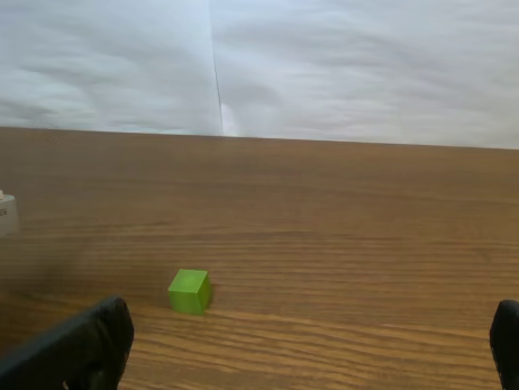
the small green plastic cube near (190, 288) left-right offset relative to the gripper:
left 4 in
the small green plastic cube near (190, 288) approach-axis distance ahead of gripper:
6 in
